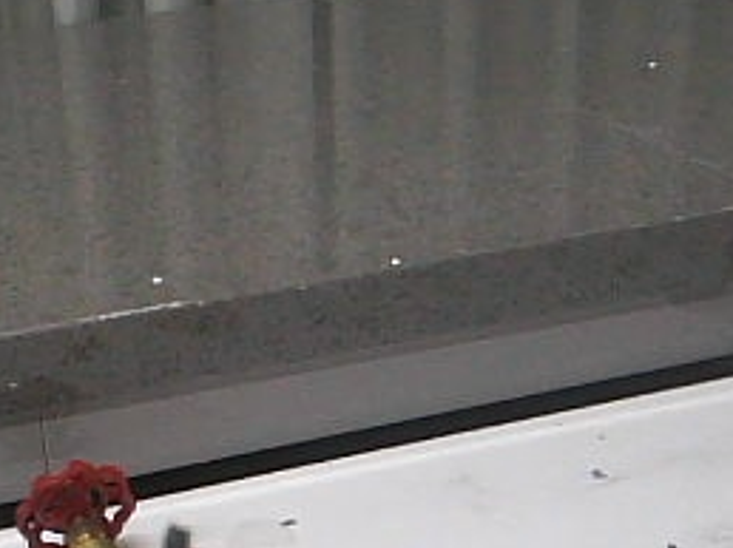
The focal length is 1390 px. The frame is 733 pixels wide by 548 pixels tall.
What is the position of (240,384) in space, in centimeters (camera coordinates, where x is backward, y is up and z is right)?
(-64.4, -5.1, -5.8)

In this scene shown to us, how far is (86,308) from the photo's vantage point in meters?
0.61

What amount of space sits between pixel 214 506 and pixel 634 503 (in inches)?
7.34

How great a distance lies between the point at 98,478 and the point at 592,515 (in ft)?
0.72

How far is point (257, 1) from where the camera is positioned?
126.5 cm

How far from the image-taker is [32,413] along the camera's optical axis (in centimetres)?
60.5

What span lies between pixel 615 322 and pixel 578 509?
4.55 inches

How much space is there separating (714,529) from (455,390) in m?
0.14

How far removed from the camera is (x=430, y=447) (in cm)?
68.8

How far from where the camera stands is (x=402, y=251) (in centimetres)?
66.8

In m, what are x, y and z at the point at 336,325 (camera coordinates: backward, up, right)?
(-0.648, -0.024, -0.014)

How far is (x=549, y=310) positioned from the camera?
69.1cm

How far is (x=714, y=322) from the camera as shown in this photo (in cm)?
73.7

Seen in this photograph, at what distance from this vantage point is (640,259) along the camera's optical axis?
0.70 metres

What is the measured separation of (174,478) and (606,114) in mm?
371

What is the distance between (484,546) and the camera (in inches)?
23.85

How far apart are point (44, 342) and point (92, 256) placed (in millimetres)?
85

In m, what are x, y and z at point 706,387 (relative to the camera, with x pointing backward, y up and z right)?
(-0.743, -0.059, 0.170)
